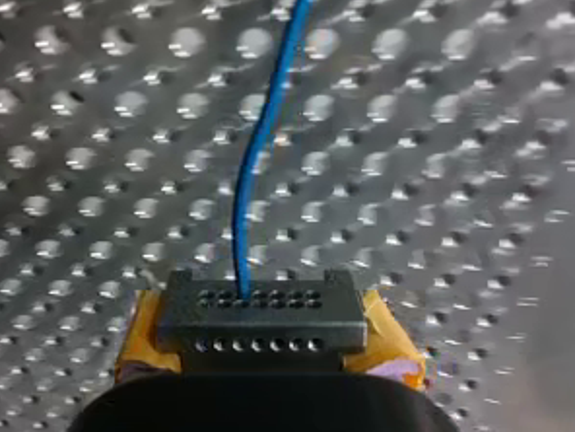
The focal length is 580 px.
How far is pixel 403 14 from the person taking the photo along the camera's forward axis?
0.559 ft

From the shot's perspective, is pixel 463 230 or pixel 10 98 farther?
pixel 463 230

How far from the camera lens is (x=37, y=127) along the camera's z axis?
0.190 metres

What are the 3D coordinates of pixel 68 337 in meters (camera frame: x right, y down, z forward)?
(-0.094, 0.052, 0.247)

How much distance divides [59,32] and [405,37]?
102 millimetres

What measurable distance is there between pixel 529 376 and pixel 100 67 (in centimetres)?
21.3

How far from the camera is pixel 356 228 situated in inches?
8.40

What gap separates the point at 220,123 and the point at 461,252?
0.329ft

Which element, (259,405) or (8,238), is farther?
(8,238)

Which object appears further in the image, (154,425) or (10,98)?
(10,98)

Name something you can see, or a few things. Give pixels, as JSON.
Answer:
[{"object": "blue cable", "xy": [253, 162]}]

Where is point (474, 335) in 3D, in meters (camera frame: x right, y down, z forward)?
(0.076, 0.049, 0.244)

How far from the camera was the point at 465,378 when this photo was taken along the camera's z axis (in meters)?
0.259

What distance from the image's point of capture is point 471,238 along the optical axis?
21.6 centimetres

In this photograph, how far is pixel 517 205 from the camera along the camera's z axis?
0.681 ft

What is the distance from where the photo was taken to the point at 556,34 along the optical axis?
0.174m

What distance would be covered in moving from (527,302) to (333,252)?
0.079m

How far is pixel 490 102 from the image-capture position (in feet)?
0.610
